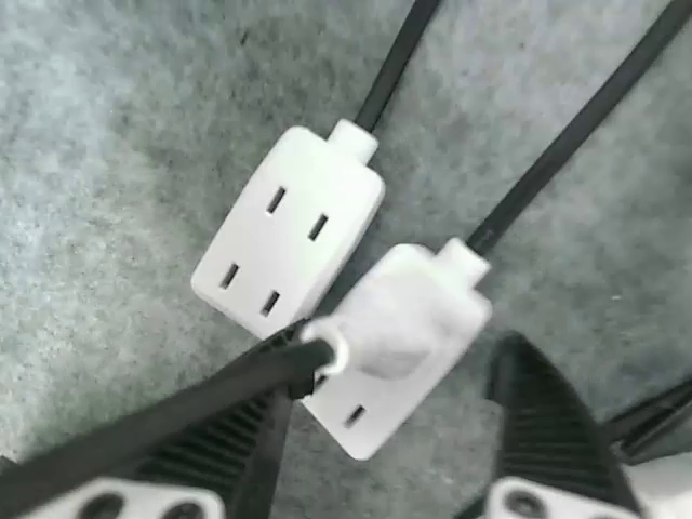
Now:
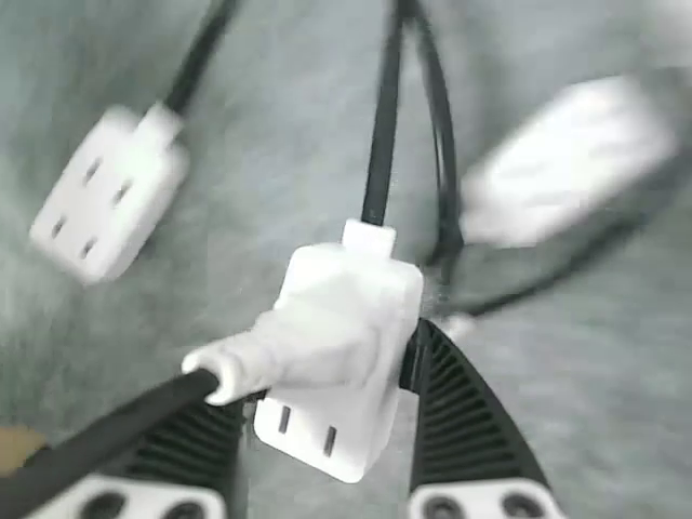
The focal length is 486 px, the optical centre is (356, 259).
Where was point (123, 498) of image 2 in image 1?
on the gripper
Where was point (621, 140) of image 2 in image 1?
out of view
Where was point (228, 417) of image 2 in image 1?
on the gripper
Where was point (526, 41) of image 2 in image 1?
out of view
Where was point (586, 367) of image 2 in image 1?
out of view
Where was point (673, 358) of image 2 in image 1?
out of view
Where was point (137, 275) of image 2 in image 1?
hidden
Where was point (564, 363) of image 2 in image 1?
out of view
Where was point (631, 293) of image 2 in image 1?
out of view
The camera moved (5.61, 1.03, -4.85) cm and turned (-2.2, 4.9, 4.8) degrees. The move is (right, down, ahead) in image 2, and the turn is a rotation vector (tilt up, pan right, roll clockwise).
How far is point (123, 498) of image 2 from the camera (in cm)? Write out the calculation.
In image 1: it moves with the camera, so can't triangulate
Depth by eye ≈ 7.1 cm
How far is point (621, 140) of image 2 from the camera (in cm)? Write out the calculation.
In image 1: out of view, so can't triangulate
Depth by eye ≈ 14.2 cm
